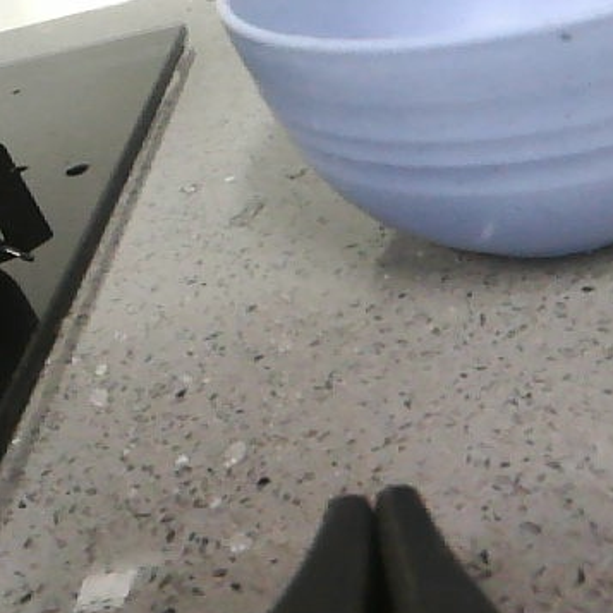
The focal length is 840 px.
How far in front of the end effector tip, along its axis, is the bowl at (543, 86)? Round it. 0.05m
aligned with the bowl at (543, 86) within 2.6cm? nope
